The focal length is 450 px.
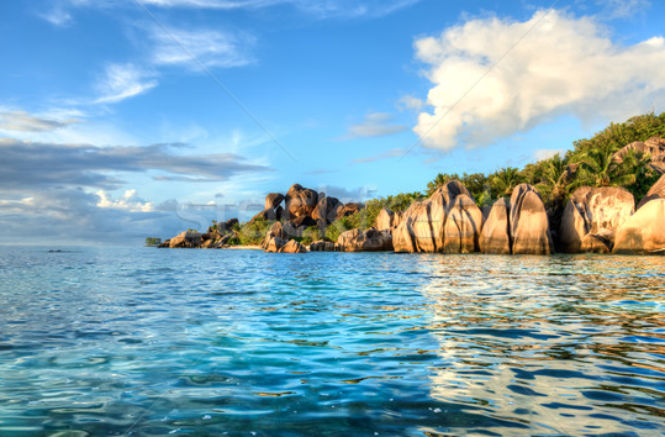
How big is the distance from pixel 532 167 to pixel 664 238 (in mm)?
25810

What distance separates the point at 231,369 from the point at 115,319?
454cm

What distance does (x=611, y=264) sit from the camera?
1973 centimetres

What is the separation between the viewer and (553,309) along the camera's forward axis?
27.7 feet

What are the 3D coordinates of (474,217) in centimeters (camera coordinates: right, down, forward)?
(1183, -4, 3680)

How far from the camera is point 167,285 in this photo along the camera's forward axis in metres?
15.1

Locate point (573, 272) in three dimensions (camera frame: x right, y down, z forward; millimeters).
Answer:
(9020, 2015, 16466)

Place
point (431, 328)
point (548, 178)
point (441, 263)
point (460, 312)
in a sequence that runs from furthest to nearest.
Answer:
point (548, 178)
point (441, 263)
point (460, 312)
point (431, 328)

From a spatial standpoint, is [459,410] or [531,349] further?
[531,349]

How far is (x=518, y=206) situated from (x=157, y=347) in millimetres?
31509

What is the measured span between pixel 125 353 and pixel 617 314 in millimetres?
7934

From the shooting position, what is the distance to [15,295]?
12295 millimetres

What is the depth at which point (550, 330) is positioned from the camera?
21.6ft

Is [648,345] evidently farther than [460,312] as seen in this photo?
No

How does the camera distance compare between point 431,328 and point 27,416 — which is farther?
point 431,328

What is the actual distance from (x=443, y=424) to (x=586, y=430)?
1.01 m

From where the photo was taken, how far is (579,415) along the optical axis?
3465 millimetres

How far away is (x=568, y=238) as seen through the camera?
33.7 meters

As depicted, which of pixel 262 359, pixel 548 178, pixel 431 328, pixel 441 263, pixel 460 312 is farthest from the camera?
pixel 548 178

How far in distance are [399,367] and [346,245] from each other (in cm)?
4991

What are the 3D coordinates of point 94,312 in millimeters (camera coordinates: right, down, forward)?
(-4834, 1919, 9258)

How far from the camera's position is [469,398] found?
3884mm

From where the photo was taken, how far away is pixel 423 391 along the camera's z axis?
406 centimetres
